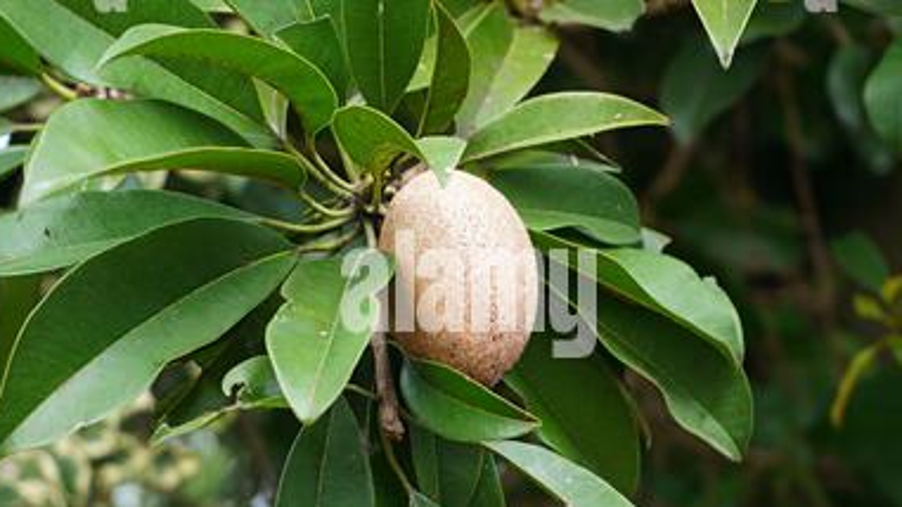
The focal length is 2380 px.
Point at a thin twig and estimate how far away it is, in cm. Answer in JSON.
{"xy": [806, 193], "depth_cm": 129.8}
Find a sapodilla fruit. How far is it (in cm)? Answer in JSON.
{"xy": [460, 276], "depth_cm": 70.8}
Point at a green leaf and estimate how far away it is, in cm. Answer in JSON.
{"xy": [129, 325], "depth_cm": 72.3}
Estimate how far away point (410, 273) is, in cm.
71.6
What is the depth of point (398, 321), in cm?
72.7
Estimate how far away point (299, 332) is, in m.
0.691
